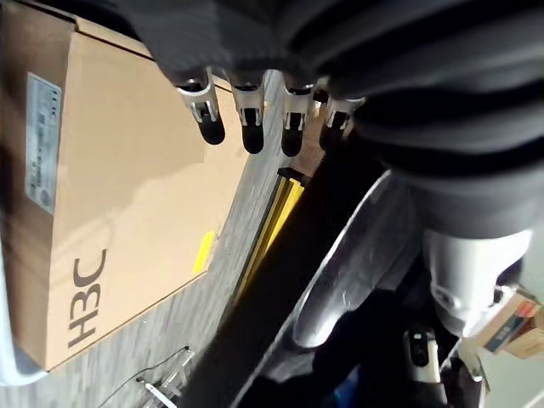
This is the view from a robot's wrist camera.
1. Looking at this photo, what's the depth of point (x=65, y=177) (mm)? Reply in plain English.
Roughly 236 millimetres from the viewpoint.
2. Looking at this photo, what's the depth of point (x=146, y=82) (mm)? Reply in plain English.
Roughly 255 millimetres from the viewpoint.
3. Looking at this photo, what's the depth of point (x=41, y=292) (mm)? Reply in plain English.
Roughly 274 millimetres from the viewpoint.
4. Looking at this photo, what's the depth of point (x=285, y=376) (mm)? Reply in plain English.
Roughly 180 millimetres from the viewpoint.
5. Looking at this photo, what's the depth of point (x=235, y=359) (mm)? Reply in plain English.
Roughly 106 millimetres from the viewpoint.
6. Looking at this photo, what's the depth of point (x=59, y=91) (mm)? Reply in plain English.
Roughly 210 millimetres from the viewpoint.
